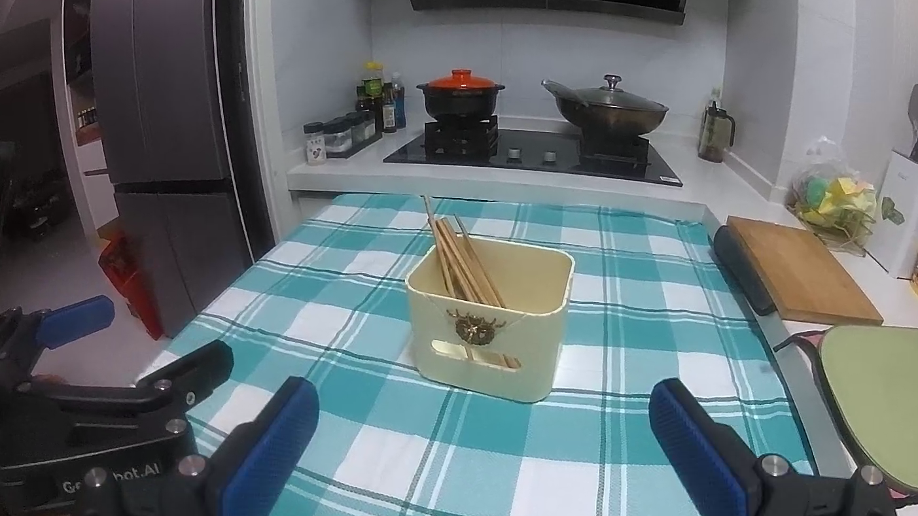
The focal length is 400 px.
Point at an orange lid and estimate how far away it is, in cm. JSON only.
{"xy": [461, 78], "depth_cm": 102.3}
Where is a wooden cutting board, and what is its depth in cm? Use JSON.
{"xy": [810, 287], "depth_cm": 44.8}
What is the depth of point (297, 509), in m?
0.29
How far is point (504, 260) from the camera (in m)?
0.48
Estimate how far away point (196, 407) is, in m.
0.37
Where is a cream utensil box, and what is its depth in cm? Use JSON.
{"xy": [530, 275], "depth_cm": 47.6}
